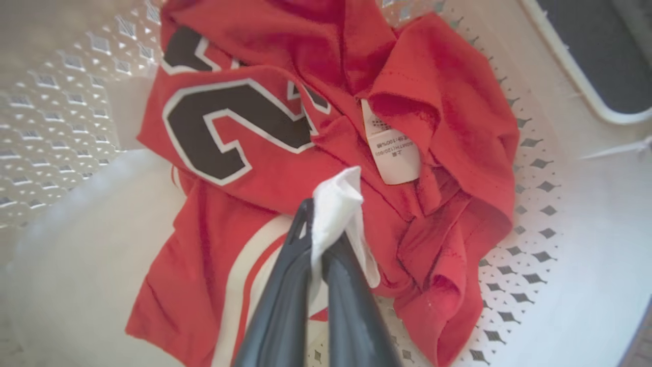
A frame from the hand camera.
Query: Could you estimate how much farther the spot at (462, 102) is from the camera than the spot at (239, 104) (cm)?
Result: Roughly 3.2 cm
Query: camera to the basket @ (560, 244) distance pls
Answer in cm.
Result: Roughly 12.6 cm
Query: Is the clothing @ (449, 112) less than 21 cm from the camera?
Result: Yes
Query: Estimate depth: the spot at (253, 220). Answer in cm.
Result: Roughly 13.2 cm
